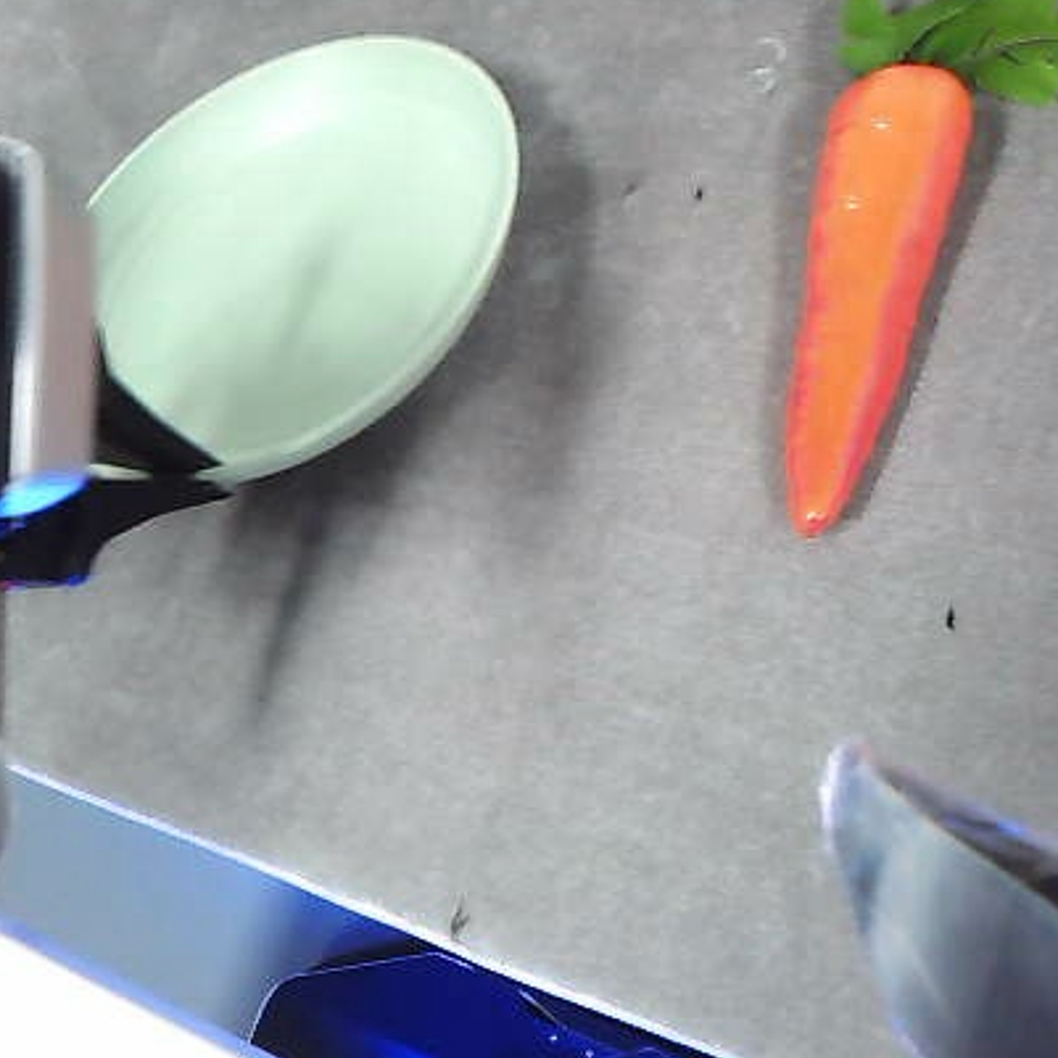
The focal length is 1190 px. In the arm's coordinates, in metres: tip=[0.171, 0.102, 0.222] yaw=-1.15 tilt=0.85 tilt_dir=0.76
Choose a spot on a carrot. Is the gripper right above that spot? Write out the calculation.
Carrot: at (895, 143)
Spot straight below the gripper: (707, 962)
Error right in the picture ≈ 0.079 m
Error up in the picture ≈ 0.213 m
Picture right, in the arm's axes = (cos(yaw), sin(yaw)) = (cos(-1.15), sin(-1.15)) = (0.408, -0.913)
Picture up, in the arm's axes = (-sin(yaw), cos(yaw)) = (0.913, 0.408)
Move = error right × picture right + error up × picture up = 0.079 × (0.408, -0.913) + 0.213 × (0.913, 0.408) = (0.227, 0.015) m
New position = tip + move = (0.171, 0.102) + (0.227, 0.015) = (0.398, 0.117) m
Length of the move = √(0.227² + 0.015²) = 0.227 m
Lined up (within 0.02 m)? 0.227 ≥ 0.02, so no
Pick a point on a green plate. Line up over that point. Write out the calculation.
Green plate: at (304, 236)
Spot straight below the gripper: (707, 962)
Error right in the picture ≈ -0.128 m
Error up in the picture ≈ 0.268 m
Picture right, in the arm's axes = (cos(yaw), sin(yaw)) = (cos(-1.15), sin(-1.15)) = (0.408, -0.913)
Picture up, in the arm's axes = (-sin(yaw), cos(yaw)) = (0.913, 0.408)
Move = error right × picture right + error up × picture up = -0.128 × (0.408, -0.913) + 0.268 × (0.913, 0.408) = (0.192, 0.226) m
New position = tip + move = (0.171, 0.102) + (0.192, 0.226) = (0.363, 0.328) m
Length of the move = √(0.192² + 0.226²) = 0.297 m
Lined up already (within 0.02 m)? 0.297 ≥ 0.02, so no
